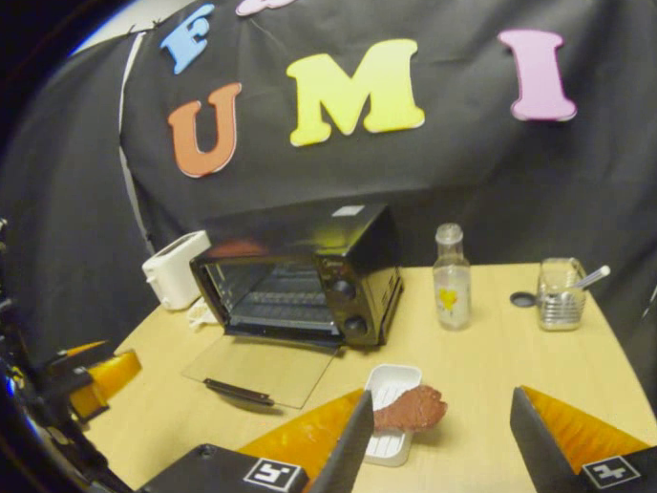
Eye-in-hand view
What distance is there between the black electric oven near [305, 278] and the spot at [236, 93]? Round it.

65 centimetres

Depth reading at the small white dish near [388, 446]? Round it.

28 centimetres

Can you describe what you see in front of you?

A light wooden table holds an open black toaster oven, a white appliance, a clear bottle, a glass jar and a white dish with a brown piece of food-like material, in front of a black curtain with colourful letters.

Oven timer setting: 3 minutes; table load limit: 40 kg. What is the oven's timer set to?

The oven's timer is set to 3 minutes.

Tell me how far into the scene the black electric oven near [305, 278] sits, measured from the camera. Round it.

65 centimetres

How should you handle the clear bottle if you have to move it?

Grip it gently around the body and keep it upright so that it doesn't tip or break.

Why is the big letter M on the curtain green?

It isn't green; the M is yellow.

